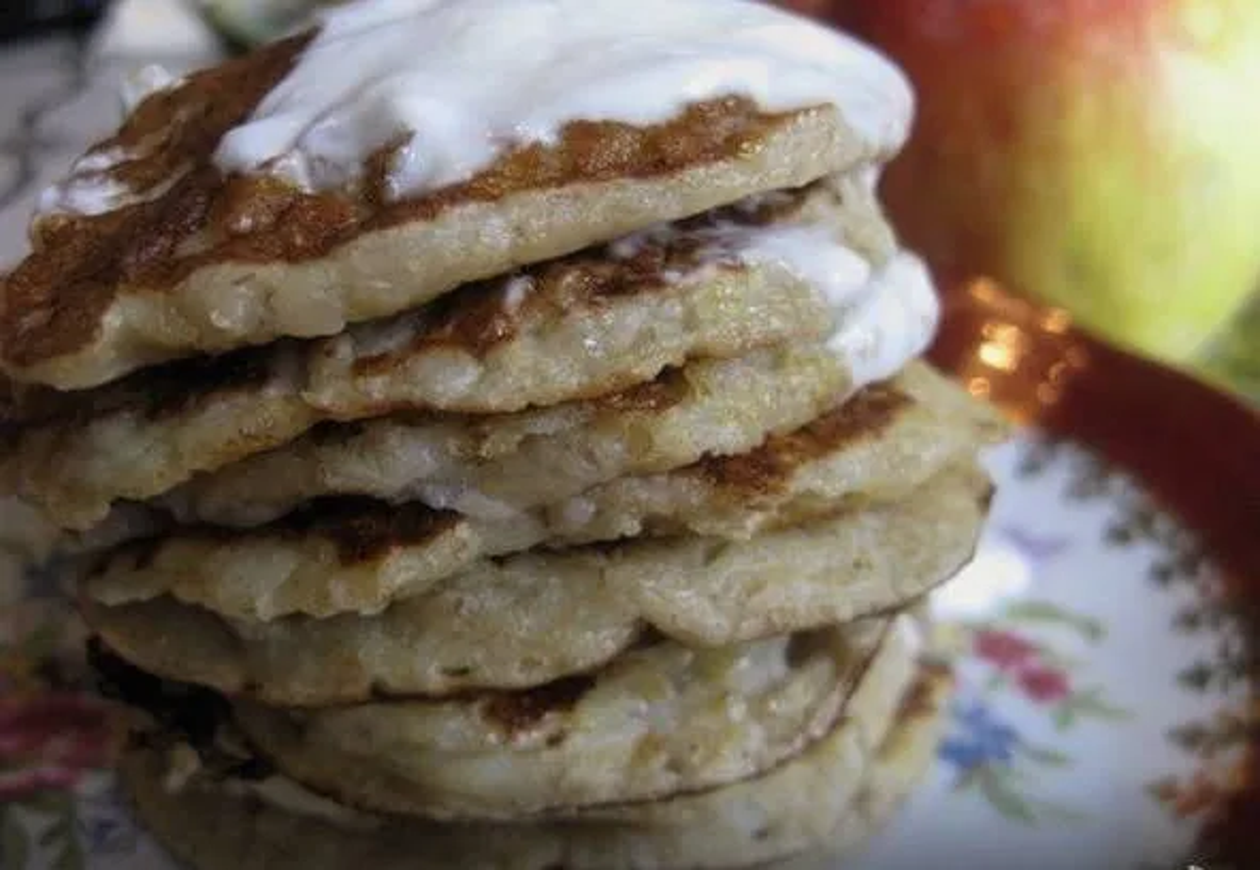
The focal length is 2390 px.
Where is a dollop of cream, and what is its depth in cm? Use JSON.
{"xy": [890, 323], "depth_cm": 24.4}
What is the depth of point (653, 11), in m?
0.244
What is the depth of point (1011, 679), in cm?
29.0
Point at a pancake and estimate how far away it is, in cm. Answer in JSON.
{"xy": [612, 510], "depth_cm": 22.6}
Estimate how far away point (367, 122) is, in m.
0.224
